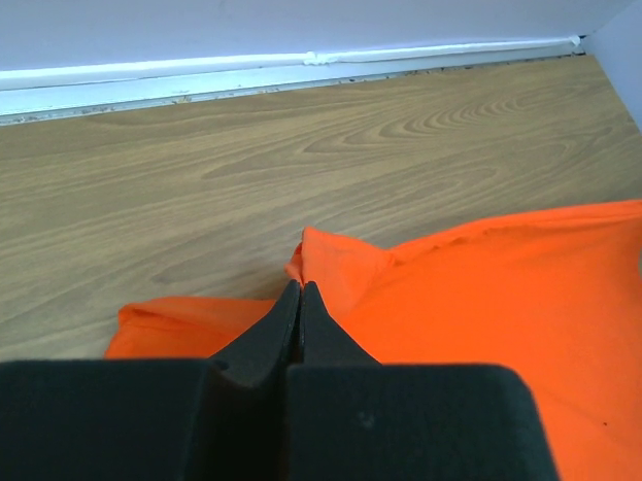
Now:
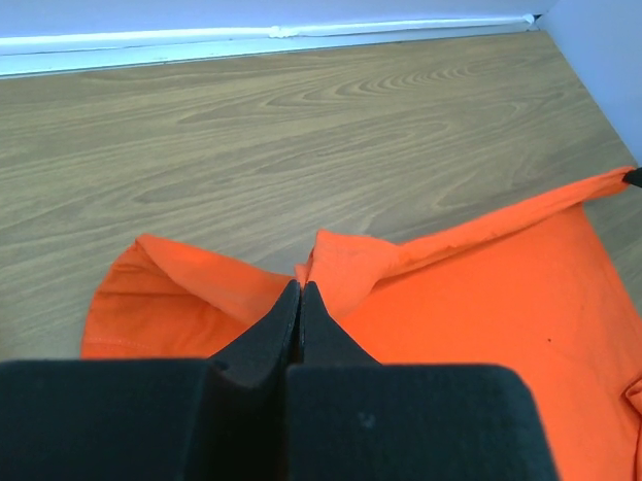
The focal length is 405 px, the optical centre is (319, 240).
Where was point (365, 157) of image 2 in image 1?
[411, 213]
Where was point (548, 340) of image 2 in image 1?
[604, 424]
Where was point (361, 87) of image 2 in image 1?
[406, 126]
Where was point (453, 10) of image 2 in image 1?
[501, 33]
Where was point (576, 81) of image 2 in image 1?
[624, 114]
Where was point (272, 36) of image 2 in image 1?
[307, 63]
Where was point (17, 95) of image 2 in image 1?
[11, 147]
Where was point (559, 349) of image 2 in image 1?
[614, 435]
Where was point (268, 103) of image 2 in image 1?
[305, 149]
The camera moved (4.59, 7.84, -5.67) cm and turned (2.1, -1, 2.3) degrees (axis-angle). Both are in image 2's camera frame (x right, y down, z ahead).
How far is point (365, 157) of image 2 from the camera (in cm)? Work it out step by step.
Match in image 1: (411, 213)
Lens distortion: small
Without the rotation = (411, 213) rotated by (-2.1, 1, -2.3) degrees = (417, 224)
Disparity in y = 224 - 157 = 67 px
Pixels from centre = 224 - 240 = -16 px
Depth = (focal length * move down - pixels from centre * move ahead) / disparity = (405 * 7.84 - (-16) * (-5.67)) / 67 = (3175.2 - 90.72) / 67 = 3084.48 / 67 = 46.0 cm
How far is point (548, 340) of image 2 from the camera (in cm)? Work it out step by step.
Match in image 1: (604, 424)
Lens distortion: small
Without the rotation = (604, 424) rotated by (-2.1, 1, -2.3) degrees = (627, 433)
Disparity in y = 433 - 340 = 93 px
Pixels from centre = 433 - 240 = 193 px
Depth = (focal length * move down - pixels from centre * move ahead) / disparity = (405 * 7.84 - 193 * (-5.67)) / 93 = (3175.2 - (-1094.31)) / 93 = 4269.51 / 93 = 45.9 cm
